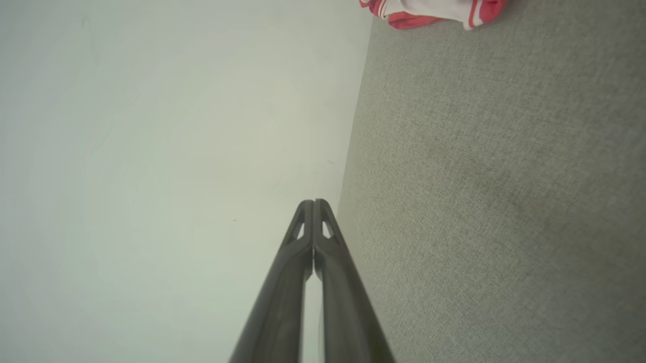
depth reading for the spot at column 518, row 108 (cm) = 14.5
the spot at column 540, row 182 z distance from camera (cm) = 13.1
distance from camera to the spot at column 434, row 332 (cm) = 20.2
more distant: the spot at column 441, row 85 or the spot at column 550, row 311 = spot at column 441, row 85
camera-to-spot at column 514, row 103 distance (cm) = 14.8
